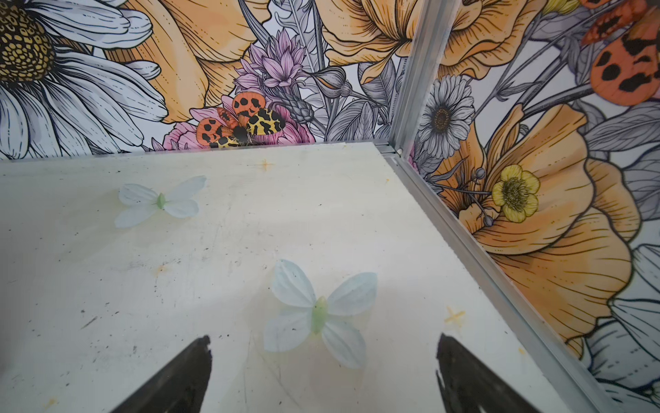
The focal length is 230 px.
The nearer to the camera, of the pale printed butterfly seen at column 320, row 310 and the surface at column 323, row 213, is the pale printed butterfly seen at column 320, row 310.
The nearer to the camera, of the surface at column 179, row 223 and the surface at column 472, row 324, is the surface at column 472, row 324.
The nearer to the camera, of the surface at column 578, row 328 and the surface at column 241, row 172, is the surface at column 578, row 328.
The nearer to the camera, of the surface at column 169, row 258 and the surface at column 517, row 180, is the surface at column 169, row 258.
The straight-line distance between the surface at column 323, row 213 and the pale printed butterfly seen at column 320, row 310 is 12.2 centimeters.
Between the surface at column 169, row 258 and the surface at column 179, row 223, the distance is 4.8 centimeters.
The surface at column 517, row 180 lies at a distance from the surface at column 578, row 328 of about 15.6 centimeters.
